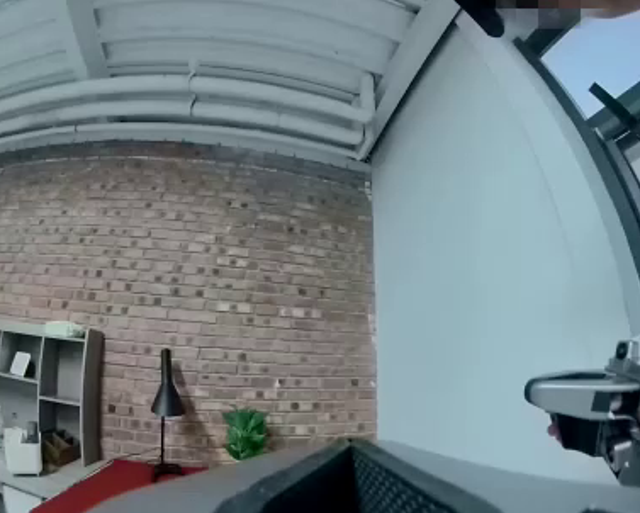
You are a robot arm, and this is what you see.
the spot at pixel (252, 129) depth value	1.6 m
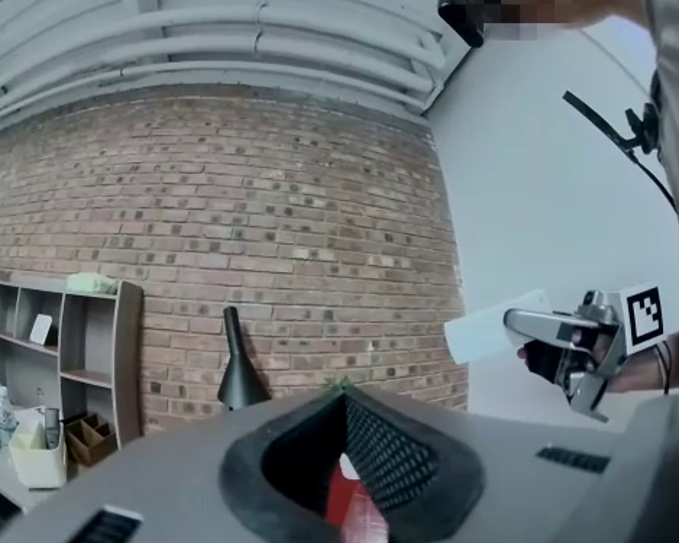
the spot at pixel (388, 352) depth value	0.9 m
